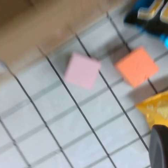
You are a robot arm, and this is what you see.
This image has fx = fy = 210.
Give me the range from the camera to the point at (93, 106). 27.7cm.
I'd like to know the distance between the point at (49, 75) and the yellow snack packet at pixel (167, 108). 15.4cm.
Work out how far the point at (49, 75) is from the camera's viewpoint. 27.7cm.
Length of the straight line joining the point at (93, 106) and the point at (65, 143)? 6.0cm.
